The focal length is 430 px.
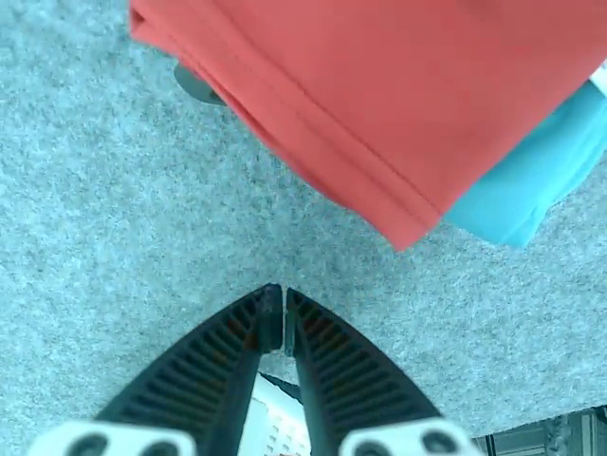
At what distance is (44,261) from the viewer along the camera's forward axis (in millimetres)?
234

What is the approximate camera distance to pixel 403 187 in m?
0.128

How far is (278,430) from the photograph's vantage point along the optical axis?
0.263 meters

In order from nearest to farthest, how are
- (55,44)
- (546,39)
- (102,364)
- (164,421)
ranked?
1. (164,421)
2. (546,39)
3. (55,44)
4. (102,364)

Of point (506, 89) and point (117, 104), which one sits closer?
point (506, 89)

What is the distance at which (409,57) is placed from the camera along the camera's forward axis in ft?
0.407

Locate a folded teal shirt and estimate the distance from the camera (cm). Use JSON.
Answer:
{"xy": [531, 181], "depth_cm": 13.7}

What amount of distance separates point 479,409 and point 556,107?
210 mm

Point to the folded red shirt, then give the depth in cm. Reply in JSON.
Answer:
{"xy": [379, 95], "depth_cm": 12.4}

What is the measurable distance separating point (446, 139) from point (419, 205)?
2.1 cm

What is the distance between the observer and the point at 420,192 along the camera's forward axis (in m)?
0.129

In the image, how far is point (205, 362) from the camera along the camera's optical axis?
0.320 ft

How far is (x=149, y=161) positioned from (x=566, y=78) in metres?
0.175

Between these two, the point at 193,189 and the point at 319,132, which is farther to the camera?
the point at 193,189

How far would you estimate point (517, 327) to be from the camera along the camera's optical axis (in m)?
0.243

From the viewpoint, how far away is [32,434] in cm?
29.1

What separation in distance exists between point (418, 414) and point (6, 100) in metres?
0.221

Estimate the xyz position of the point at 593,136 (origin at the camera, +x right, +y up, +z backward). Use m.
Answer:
(0.086, 0.028, -0.131)

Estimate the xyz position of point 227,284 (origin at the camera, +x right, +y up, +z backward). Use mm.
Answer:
(-47, -31, -236)
